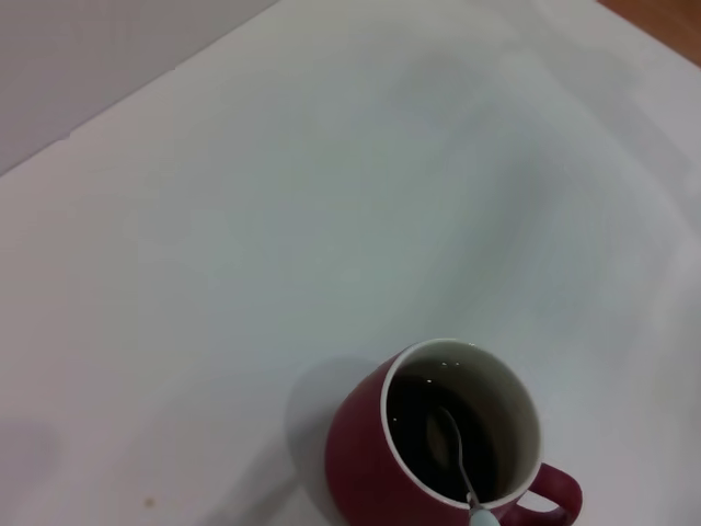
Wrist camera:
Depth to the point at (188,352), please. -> Roughly 14.6 in from the viewpoint.
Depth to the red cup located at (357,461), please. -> Roughly 11.8 in from the viewpoint.
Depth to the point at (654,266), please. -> Roughly 20.1 in from the viewpoint.
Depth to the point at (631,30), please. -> Roughly 27.2 in from the viewpoint.
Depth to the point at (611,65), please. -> Roughly 25.4 in from the viewpoint.
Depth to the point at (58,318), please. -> Roughly 14.2 in from the viewpoint.
